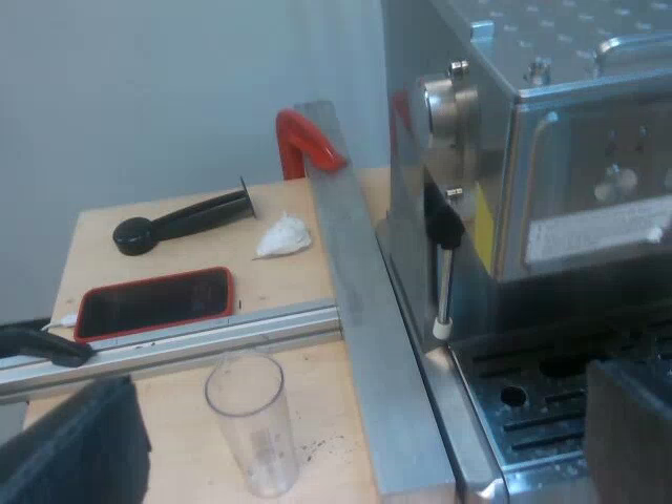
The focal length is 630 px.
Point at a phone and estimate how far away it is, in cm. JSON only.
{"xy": [154, 302], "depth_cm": 63.2}
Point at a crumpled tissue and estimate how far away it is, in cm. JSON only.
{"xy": [284, 237], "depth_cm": 68.4}
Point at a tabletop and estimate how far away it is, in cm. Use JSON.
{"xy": [315, 431], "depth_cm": 51.7}
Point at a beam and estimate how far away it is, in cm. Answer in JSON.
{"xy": [357, 315], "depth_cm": 53.8}
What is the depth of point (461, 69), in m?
0.31
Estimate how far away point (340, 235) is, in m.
0.63
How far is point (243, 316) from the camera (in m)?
0.59
